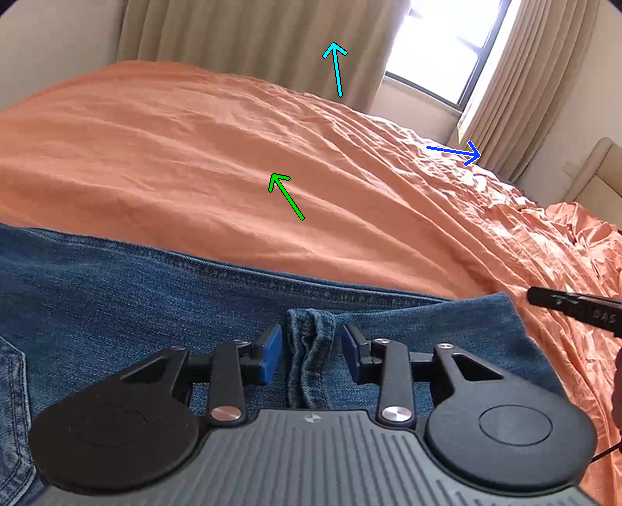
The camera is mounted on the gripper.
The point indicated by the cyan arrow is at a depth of 108.4cm.
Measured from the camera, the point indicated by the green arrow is 31.4cm away.
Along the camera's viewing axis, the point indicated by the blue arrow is 141.7cm out.
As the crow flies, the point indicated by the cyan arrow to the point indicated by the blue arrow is 102.3cm.
